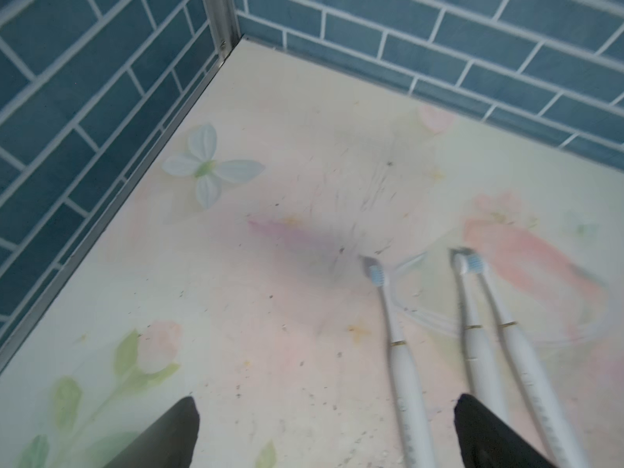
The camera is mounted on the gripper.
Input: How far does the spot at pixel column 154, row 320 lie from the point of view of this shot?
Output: 10.3 inches
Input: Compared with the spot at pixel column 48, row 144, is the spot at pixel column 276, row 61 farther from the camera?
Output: Yes
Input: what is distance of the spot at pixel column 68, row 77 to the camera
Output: 11.6 inches
